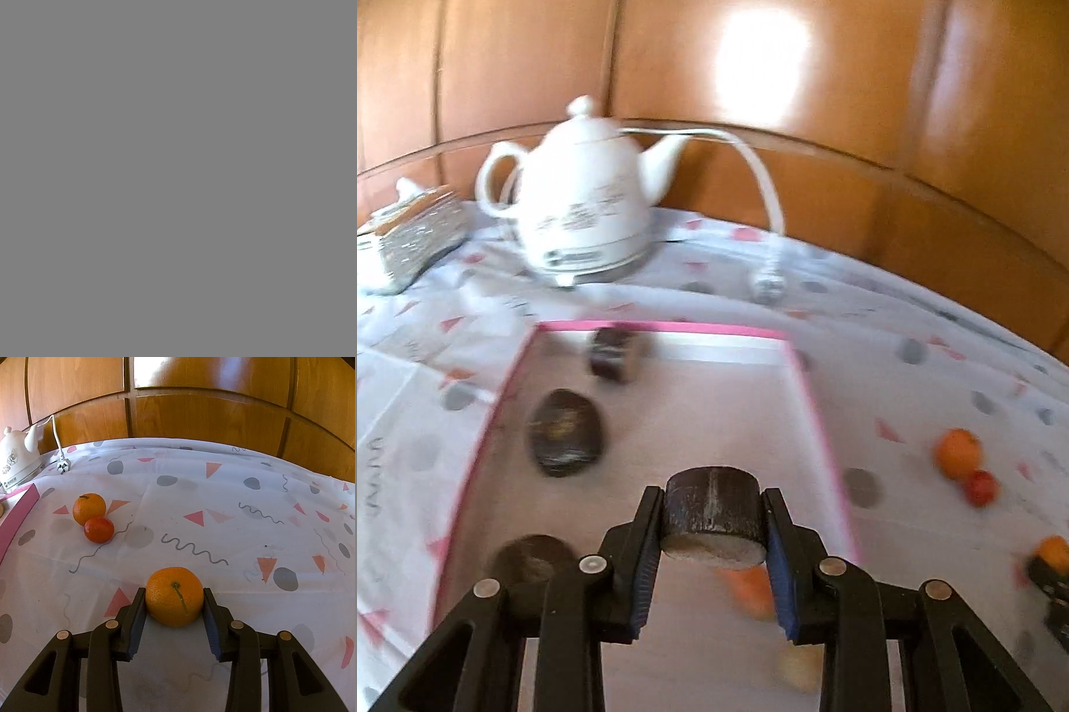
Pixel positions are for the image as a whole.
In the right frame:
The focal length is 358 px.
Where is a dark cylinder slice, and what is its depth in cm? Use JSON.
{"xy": [714, 514], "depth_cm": 9.7}
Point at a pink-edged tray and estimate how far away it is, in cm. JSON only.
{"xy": [814, 429], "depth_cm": 19.8}
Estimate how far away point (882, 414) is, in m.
0.258
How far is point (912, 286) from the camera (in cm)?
40.0
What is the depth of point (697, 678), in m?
0.122
